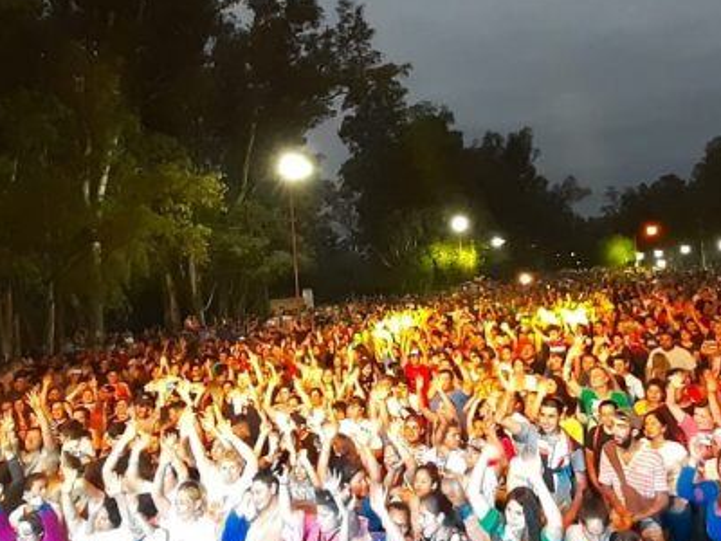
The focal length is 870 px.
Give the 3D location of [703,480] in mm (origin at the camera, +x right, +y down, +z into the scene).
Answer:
(2157, 1317, 5439)

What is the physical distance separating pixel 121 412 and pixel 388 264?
38570mm

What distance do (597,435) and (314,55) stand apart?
2597cm

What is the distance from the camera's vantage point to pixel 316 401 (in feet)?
30.8

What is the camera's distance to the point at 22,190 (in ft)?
69.3

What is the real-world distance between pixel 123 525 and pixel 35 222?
17.1 meters

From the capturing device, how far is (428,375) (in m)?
10.1

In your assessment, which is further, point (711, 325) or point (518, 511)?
point (711, 325)

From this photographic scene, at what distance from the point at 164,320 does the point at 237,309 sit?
560cm

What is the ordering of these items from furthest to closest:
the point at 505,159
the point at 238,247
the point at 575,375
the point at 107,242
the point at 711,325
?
1. the point at 505,159
2. the point at 238,247
3. the point at 107,242
4. the point at 711,325
5. the point at 575,375

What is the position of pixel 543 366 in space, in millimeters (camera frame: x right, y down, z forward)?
(2197, 1153, 10410)

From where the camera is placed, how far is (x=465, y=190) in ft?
187

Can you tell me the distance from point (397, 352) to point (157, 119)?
56.5ft

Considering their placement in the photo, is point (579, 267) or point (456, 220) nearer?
point (456, 220)

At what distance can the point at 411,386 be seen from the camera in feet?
32.8

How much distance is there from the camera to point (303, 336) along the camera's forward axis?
15.9m

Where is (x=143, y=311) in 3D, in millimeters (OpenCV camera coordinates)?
(-8686, 1617, 35339)

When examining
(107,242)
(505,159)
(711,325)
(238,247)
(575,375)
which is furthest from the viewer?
(505,159)

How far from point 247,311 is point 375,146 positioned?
19.3 meters

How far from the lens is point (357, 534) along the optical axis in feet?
17.5

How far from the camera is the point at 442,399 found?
26.5 ft

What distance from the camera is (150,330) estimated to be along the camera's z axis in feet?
77.3

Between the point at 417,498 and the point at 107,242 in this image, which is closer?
the point at 417,498
